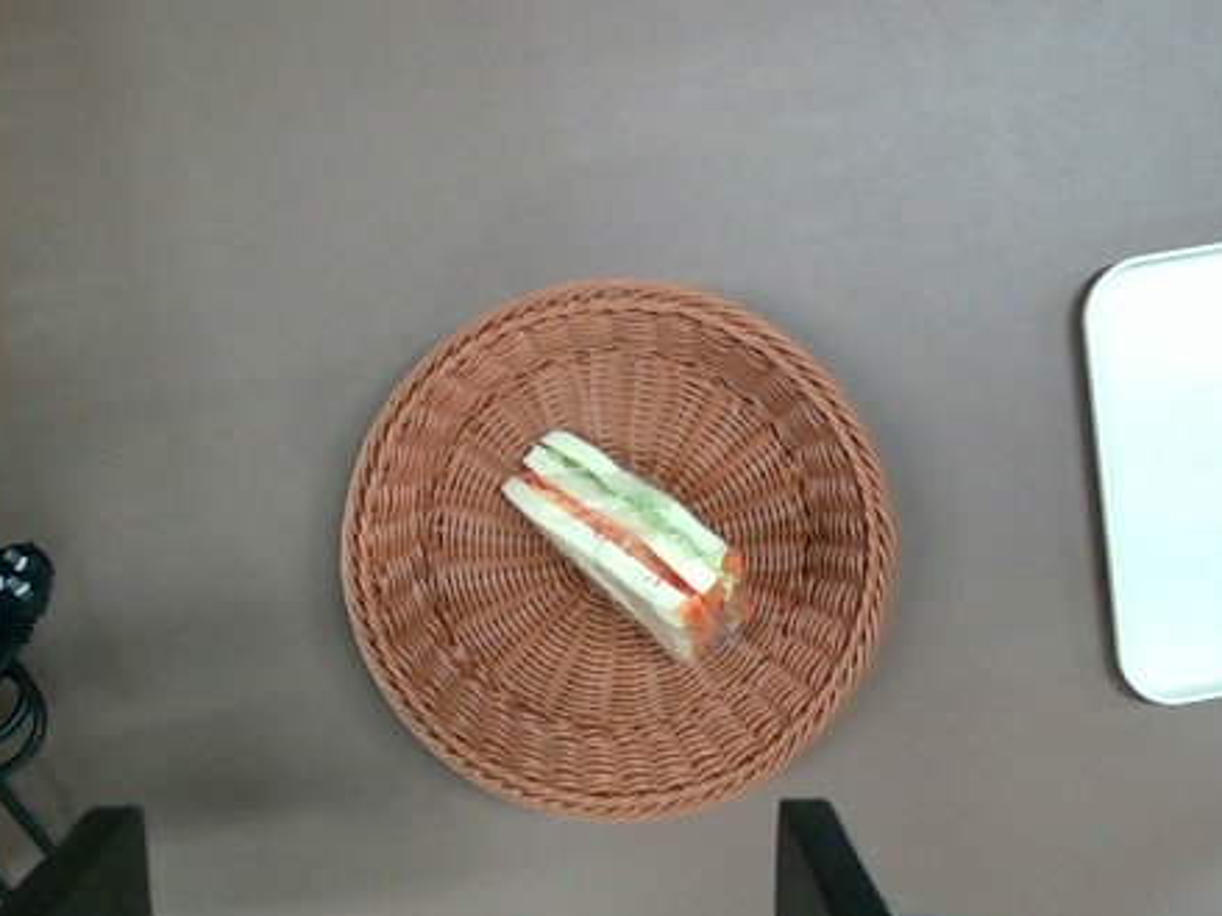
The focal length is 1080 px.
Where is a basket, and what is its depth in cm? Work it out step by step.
Pixel: (441, 638)
Opposite edges: (343, 518), (890, 582)
Span in the image = √((890 - 343)² + (582 - 518)²) = 551 px
True span ≈ 29.3 cm
Distance from the camera = focal length × true span / span in the image = 1080 × 29.3 / 551 = 57.4 cm
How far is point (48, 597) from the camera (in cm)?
62.4
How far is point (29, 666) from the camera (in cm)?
63.6
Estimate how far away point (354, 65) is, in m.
0.59
